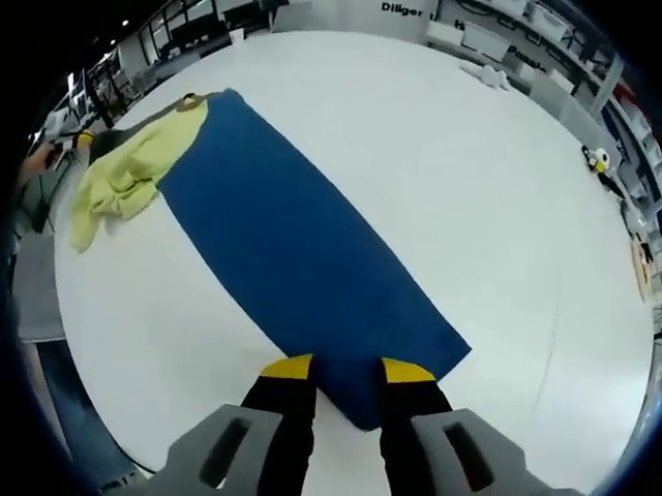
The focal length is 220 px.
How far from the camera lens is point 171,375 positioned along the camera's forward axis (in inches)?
4.34

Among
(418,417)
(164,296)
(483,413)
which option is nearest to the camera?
(418,417)

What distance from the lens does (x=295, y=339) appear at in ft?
0.414

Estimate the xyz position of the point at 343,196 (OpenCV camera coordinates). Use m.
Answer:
(0.001, -0.048, 0.166)

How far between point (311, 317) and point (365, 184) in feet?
0.373

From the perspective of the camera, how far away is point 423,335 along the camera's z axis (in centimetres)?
12.8

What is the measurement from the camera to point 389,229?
0.158m

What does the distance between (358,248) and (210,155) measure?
18.9cm

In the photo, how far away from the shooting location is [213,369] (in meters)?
0.117

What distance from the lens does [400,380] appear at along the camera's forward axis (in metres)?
0.088

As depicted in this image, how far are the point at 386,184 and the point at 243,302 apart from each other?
0.472ft

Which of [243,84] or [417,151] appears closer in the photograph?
[417,151]

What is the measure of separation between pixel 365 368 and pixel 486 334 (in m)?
0.093

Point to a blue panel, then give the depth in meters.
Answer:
[290, 248], 0.149 meters

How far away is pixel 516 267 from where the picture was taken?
5.89 inches

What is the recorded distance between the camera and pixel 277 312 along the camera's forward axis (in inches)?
5.21

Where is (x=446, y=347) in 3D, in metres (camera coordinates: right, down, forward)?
(0.069, 0.059, 0.125)

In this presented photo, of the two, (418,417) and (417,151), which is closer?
(418,417)
